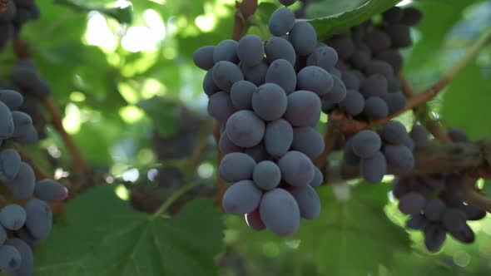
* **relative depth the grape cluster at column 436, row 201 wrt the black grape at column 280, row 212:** 17.3 centimetres
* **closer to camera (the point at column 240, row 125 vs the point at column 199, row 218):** the point at column 240, row 125
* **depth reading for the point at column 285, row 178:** 45.6 centimetres
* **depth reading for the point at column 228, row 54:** 49.0 centimetres
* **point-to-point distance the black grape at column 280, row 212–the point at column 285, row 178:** 2.5 centimetres
